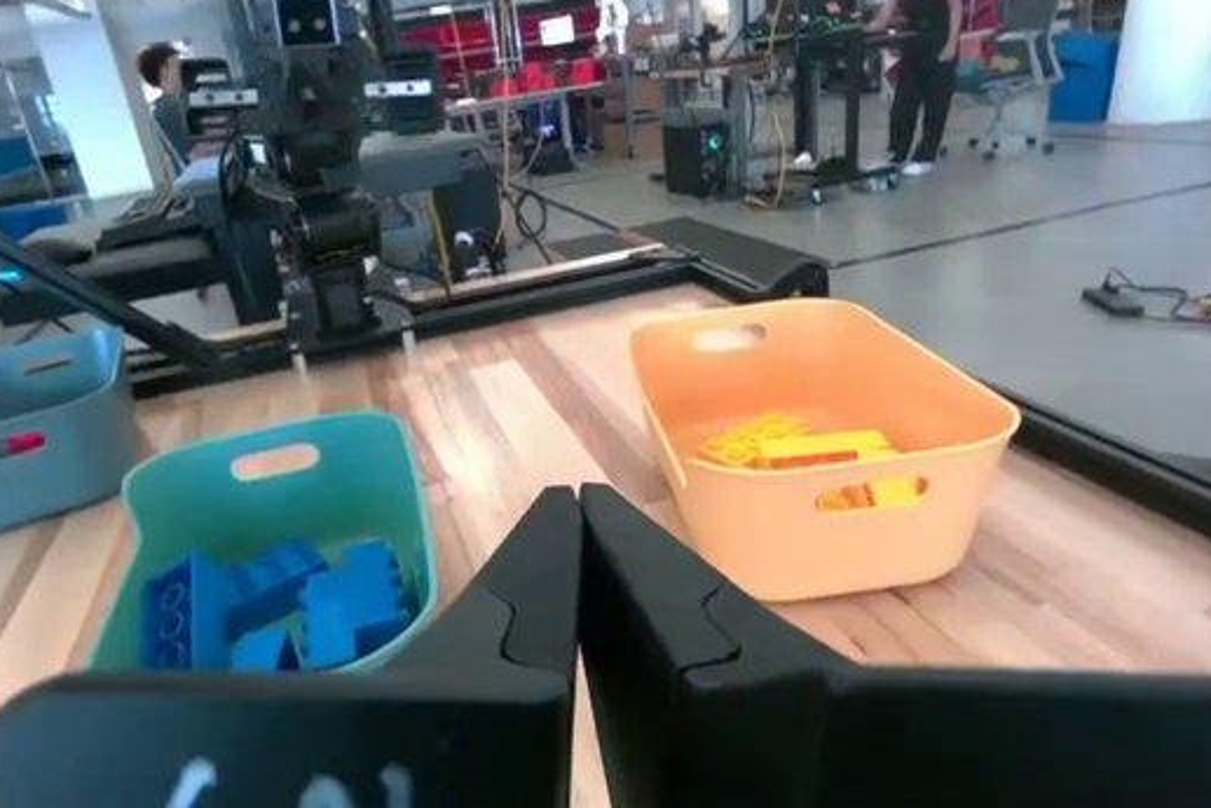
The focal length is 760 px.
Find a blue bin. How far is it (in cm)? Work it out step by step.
Location: (1083, 48)
Endpoints: (1080, 120), (1087, 34)
Apparent size = √((1087 - 1080)² + (120 - 34)²) = 86 px
Real size ≈ 52.2 cm
Distance = focal length · real size / apparent size = 760 · 52.2 / 86 = 461.3 cm
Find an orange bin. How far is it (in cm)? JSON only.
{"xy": [802, 359], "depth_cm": 48.8}
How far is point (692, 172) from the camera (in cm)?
496.8
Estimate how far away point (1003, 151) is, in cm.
515.8
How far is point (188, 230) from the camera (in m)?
1.140
